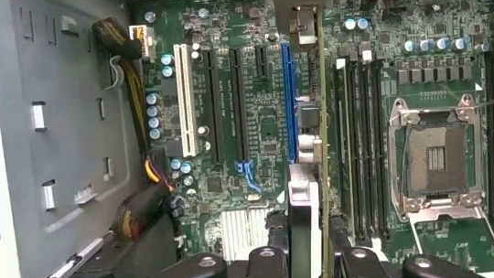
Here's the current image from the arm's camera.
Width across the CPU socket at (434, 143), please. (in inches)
3.0in
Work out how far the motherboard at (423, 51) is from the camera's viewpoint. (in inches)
11.2in
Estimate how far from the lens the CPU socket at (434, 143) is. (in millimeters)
292mm
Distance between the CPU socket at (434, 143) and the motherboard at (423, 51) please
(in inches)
2.9in
